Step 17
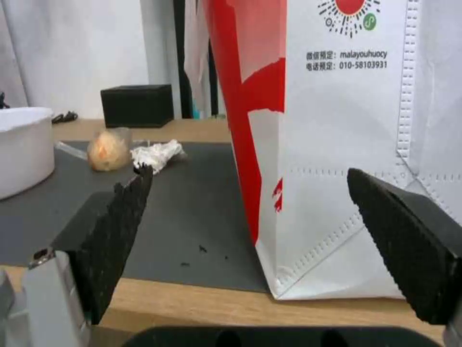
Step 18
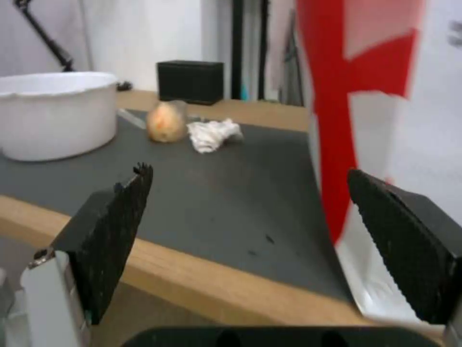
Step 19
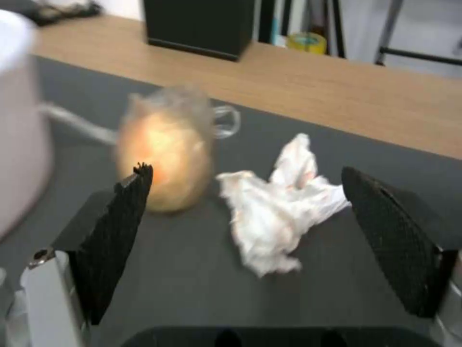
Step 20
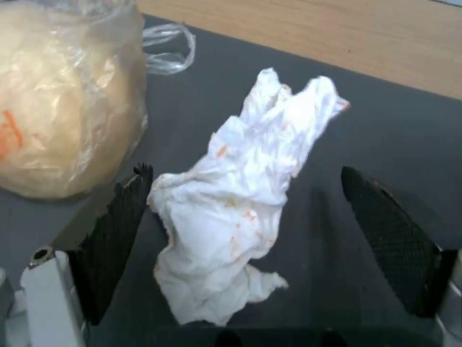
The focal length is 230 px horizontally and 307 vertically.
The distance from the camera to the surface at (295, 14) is 24.6 cm.
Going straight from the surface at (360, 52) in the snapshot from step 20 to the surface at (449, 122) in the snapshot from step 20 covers 8.3 cm.
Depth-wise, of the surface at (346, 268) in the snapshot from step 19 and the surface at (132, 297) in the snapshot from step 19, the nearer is the surface at (132, 297) in the snapshot from step 19.
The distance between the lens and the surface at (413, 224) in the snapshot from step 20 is 7.9 cm.
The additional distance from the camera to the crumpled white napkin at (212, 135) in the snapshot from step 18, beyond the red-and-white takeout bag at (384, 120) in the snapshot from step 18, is 29.0 cm.
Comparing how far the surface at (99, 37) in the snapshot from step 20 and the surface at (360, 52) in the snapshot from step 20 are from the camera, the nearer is the surface at (99, 37) in the snapshot from step 20.
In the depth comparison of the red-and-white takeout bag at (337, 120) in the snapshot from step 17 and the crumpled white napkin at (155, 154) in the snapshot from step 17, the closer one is the red-and-white takeout bag.
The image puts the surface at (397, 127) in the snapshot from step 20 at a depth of 16.3 cm.
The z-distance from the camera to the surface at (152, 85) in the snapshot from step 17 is 83.2 cm.
